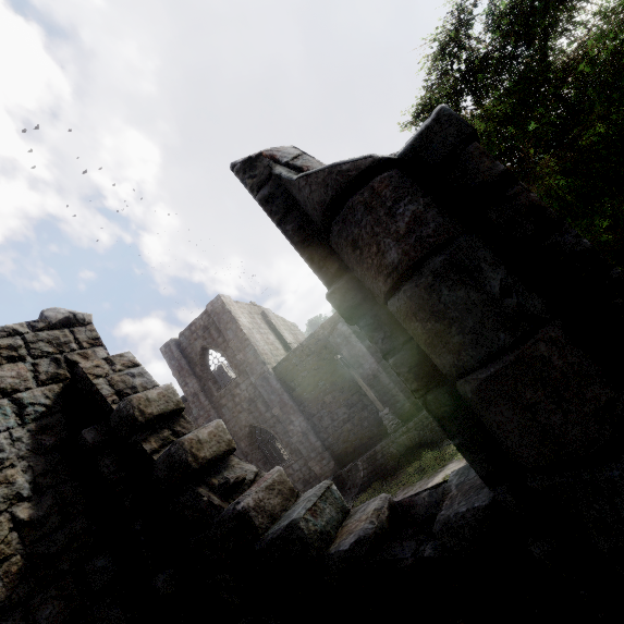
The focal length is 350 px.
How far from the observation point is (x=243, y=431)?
2141 cm

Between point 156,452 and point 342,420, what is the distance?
16150mm

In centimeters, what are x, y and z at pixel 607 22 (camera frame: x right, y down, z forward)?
(273, -268, 329)

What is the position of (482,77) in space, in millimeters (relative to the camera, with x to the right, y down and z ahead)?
(2303, -3143, 4753)

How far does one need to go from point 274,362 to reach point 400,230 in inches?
851

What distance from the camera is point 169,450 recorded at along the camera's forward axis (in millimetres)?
4123

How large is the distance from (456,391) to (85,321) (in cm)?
627

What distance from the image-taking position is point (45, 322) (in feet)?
18.4

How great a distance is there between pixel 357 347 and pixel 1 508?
54.0 ft

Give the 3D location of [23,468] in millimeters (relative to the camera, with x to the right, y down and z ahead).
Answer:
(-3555, 1939, 4243)

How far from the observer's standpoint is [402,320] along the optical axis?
2140 mm

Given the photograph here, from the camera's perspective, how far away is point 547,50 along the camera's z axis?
425cm

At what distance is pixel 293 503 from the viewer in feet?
13.1

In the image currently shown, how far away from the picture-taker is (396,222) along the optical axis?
6.55 ft

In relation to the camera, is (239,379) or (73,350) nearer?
(73,350)

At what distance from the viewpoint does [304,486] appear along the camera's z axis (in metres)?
20.0

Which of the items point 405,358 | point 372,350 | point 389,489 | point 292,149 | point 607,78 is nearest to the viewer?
point 405,358

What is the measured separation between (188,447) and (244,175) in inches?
124

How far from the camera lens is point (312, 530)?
331 centimetres

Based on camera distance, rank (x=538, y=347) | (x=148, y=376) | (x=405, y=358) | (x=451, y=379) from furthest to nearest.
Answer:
1. (x=148, y=376)
2. (x=405, y=358)
3. (x=451, y=379)
4. (x=538, y=347)

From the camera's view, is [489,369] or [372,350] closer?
[489,369]

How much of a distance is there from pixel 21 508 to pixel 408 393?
16934mm

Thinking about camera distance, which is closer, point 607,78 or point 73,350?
point 607,78
